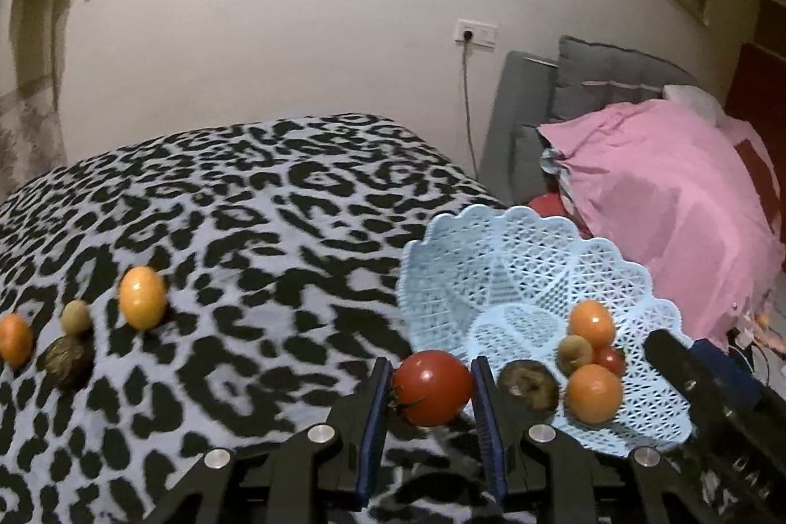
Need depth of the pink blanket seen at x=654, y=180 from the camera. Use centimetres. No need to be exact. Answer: 86 cm
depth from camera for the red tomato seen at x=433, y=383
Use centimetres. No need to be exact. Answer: 11 cm
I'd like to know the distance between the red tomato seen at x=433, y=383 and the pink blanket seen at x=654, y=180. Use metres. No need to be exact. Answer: 1.05 m
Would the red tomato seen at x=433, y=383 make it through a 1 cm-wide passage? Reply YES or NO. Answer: NO
